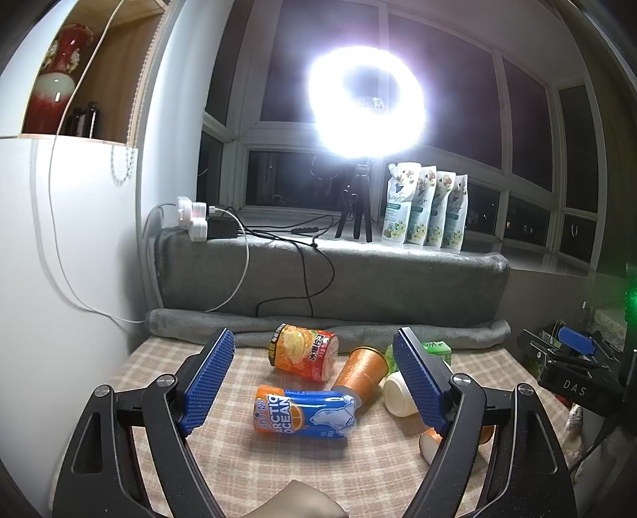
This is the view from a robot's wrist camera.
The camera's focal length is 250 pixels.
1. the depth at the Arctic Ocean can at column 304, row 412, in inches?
The camera is separated from the Arctic Ocean can at column 304, row 412 by 9.7 inches.
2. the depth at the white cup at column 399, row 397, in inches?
The camera is separated from the white cup at column 399, row 397 by 11.2 inches.
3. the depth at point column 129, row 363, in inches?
The camera is separated from point column 129, row 363 by 12.4 inches.
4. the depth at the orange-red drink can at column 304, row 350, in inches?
The camera is separated from the orange-red drink can at column 304, row 350 by 13.7 inches.
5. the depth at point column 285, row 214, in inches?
The camera is separated from point column 285, row 214 by 45.7 inches.
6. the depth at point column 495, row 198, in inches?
The camera is separated from point column 495, row 198 by 46.7 inches.
